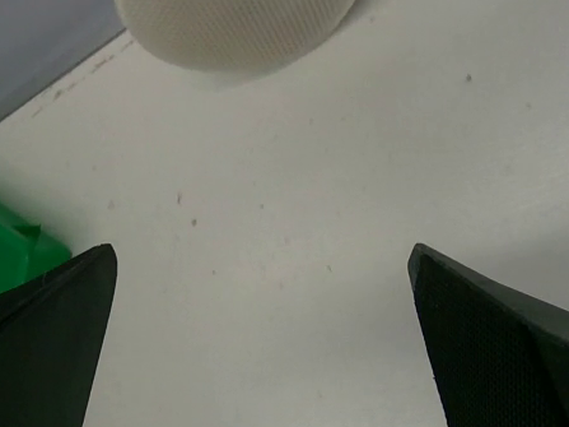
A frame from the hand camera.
Find the depth of the spot at (446, 98).

13.1 inches

what is distance of the spot at (363, 50) to the camera

14.2 inches

Along the viewing direction, how far away is the spot at (51, 393)?

4.2 inches

